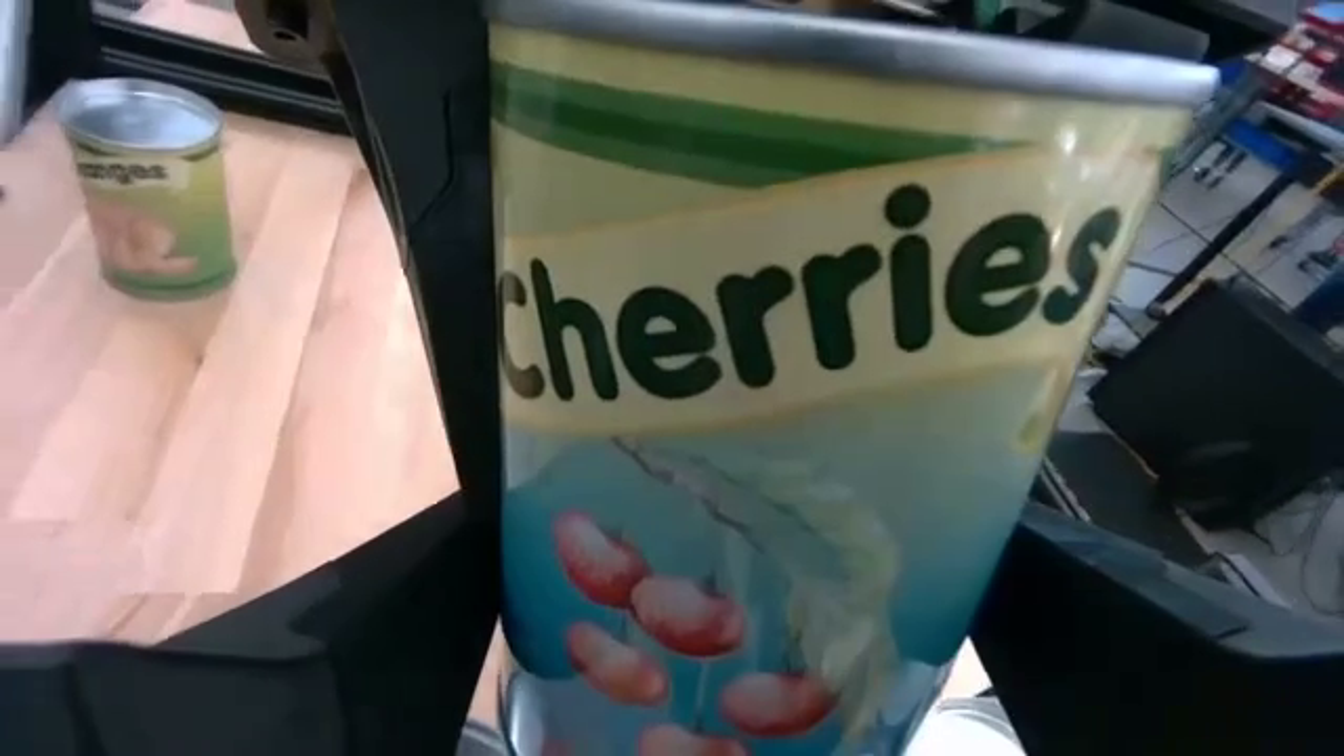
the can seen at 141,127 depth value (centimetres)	34
